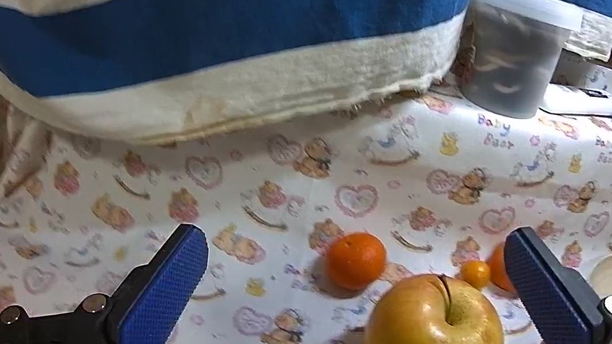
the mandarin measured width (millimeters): 52
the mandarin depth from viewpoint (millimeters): 258
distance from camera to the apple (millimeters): 158
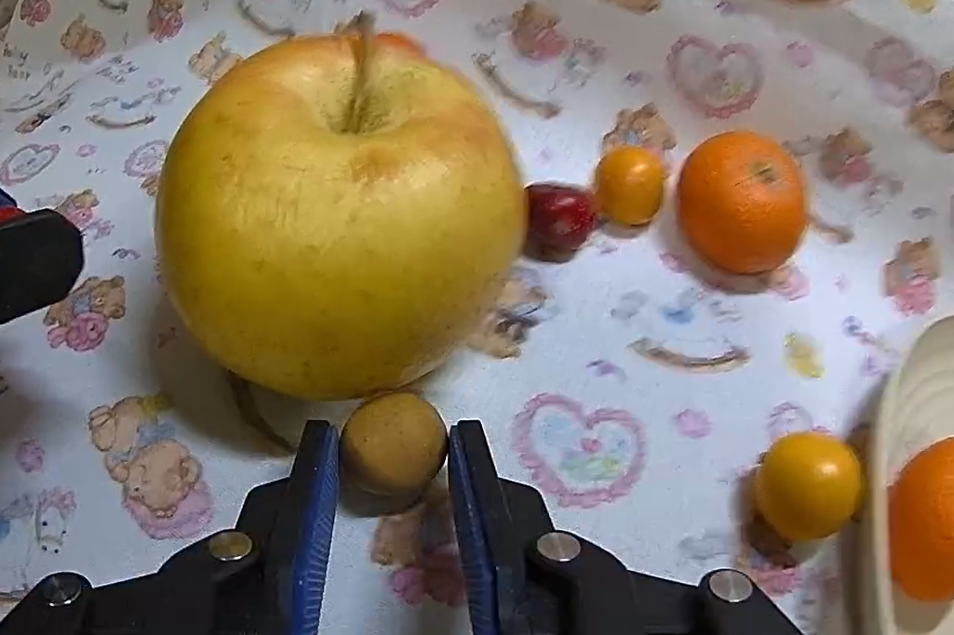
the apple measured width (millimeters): 78
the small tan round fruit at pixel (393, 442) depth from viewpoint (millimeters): 119
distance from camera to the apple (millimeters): 101
